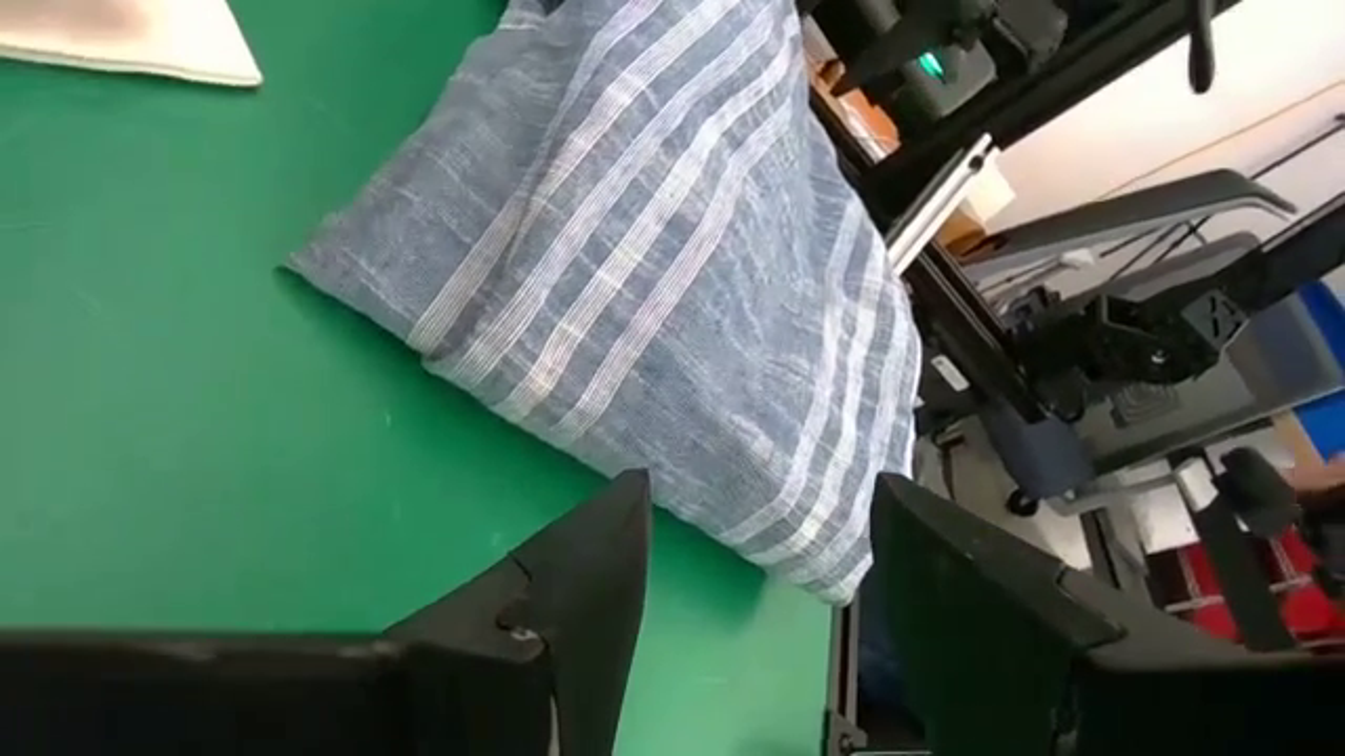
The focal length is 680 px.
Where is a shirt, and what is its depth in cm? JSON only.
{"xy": [629, 295], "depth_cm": 19.7}
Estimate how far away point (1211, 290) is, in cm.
56.5
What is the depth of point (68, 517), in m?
0.131
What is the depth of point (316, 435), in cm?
17.0
